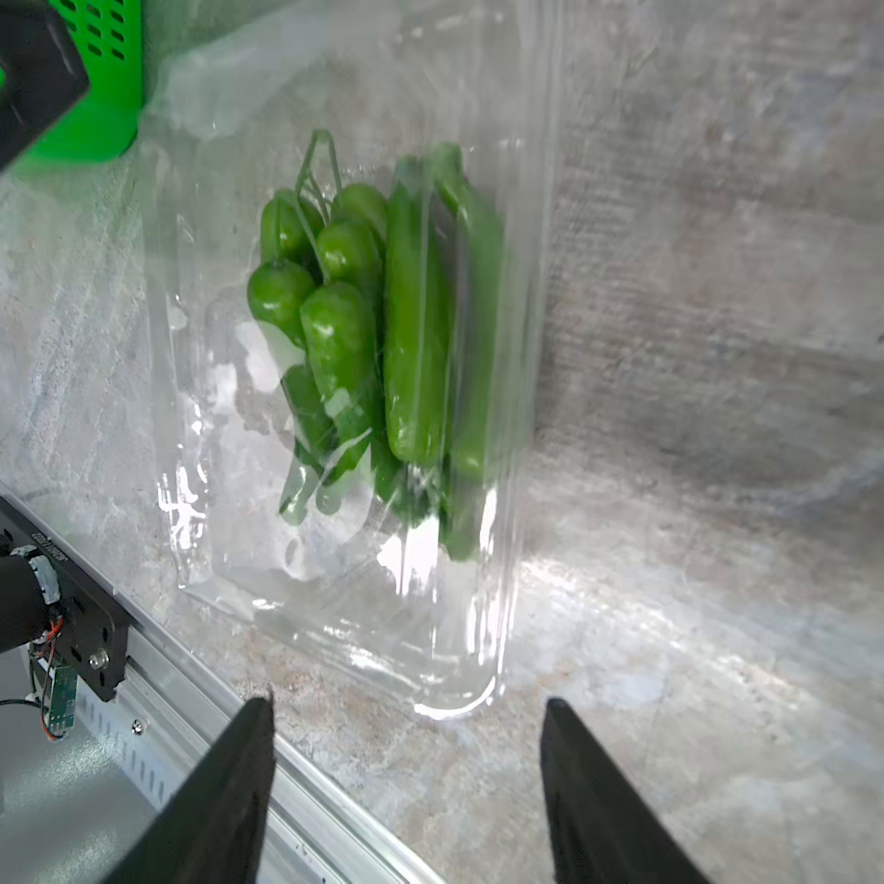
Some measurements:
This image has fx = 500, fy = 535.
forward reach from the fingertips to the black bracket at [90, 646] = 18.9 cm
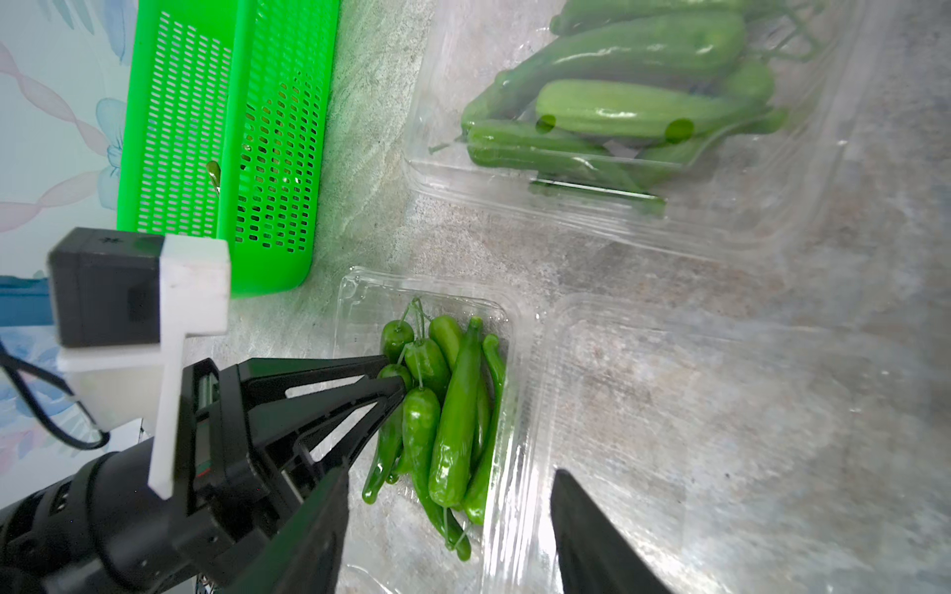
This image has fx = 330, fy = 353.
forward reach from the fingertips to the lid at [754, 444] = 4.4 cm
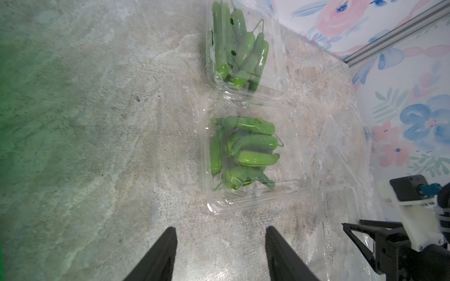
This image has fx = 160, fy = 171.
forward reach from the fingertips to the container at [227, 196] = 11.5 cm
